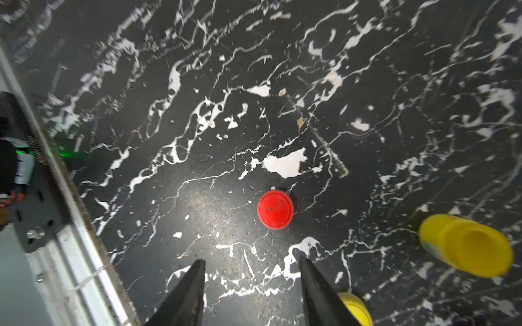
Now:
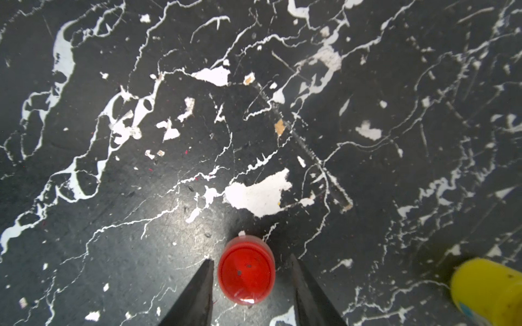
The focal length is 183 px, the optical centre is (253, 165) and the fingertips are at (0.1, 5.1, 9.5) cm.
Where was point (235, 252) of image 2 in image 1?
[268, 197]
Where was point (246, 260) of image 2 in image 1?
[275, 203]
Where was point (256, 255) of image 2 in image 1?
[281, 200]
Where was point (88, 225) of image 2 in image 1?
[180, 178]
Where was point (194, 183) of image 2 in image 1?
[244, 155]
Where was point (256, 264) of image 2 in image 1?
[281, 206]
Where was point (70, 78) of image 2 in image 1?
[177, 93]
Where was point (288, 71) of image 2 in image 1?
[307, 87]
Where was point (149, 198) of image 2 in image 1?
[217, 163]
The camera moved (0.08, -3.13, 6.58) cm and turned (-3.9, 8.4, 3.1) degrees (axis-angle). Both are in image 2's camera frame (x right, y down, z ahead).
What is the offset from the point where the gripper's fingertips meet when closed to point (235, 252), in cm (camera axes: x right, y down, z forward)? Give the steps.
Same point in image 1: (268, 197)
Lens distortion: small
With the camera's turn undone = (268, 197) rotated by (3.9, -8.4, -3.1) degrees = (242, 184)
Shift in y = 184 − 252 = -68 px
Pixels from centre = 184 − 165 = 19 px
Depth = (focal length × move down − pixels from centre × move ahead) ÷ shift = (183 × (-3.13) − 19 × 6.58) ÷ (-68) = (-572.79 − 125.02) ÷ (-68) = -697.81 ÷ (-68) = 10.3 cm
Right of the camera ≈ -1.0 cm
Down from the camera ≈ 4.6 cm
Offset = (right, down, depth) − fingertips = (-1.0, 4.6, 10.3) − (0.1, 5.1, 9.5) = (-1.1, -0.5, 0.8) cm
Between the fingers? maybe
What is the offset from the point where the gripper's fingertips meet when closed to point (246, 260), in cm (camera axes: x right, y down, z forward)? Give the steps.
Same point in image 1: (275, 203)
Lens distortion: small
With the camera's turn undone = (275, 203) rotated by (3.9, -8.4, -3.1) degrees = (250, 189)
Shift in y = 189 − 260 = -71 px
Pixels from centre = 189 − 165 = 24 px
Depth = (focal length × move down − pixels from centre × move ahead) ÷ shift = (183 × (-3.13) − 24 × 6.58) ÷ (-71) = (-572.79 − 157.92) ÷ (-71) = -730.71 ÷ (-71) = 10.3 cm
Right of the camera ≈ -0.4 cm
Down from the camera ≈ 5.0 cm
Offset = (right, down, depth) − fingertips = (-0.4, 5.0, 10.3) − (0.1, 5.1, 9.5) = (-0.5, -0.1, 0.8) cm
Between the fingers? maybe
